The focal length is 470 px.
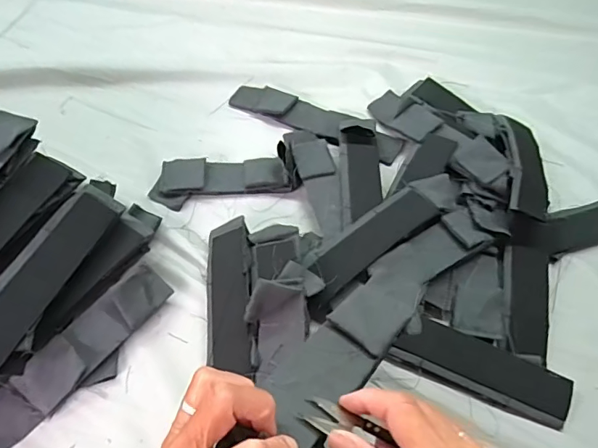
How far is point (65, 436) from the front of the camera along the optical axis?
402 millimetres

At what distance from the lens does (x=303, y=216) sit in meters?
0.535

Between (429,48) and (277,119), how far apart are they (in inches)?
11.98

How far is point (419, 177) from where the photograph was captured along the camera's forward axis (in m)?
0.528

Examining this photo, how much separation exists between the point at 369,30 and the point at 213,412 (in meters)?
0.707

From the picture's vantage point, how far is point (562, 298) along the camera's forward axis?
472 millimetres

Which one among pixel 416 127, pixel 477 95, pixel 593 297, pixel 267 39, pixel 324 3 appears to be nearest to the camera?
pixel 593 297

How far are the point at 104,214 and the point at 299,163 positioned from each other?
217mm

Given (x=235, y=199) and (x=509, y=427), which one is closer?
(x=509, y=427)

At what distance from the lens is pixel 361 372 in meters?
0.301

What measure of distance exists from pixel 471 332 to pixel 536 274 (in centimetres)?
10.4

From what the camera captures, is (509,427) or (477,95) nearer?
(509,427)

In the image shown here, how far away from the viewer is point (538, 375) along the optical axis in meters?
0.435

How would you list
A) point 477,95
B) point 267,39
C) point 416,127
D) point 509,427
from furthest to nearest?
point 267,39 > point 477,95 > point 416,127 > point 509,427

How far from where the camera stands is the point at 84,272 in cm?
43.7

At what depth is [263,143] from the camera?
587 millimetres

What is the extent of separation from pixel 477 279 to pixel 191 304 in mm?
290

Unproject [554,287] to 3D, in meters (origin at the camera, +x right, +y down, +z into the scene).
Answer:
(0.261, 0.065, 0.479)

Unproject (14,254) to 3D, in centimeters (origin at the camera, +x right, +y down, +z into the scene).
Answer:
(-25.1, 2.7, 41.3)

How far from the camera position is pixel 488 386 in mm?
427

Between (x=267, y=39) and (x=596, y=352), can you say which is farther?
(x=267, y=39)

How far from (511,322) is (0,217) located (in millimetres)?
483

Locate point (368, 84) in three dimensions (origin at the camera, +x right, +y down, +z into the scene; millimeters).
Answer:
(99, -199, 668)
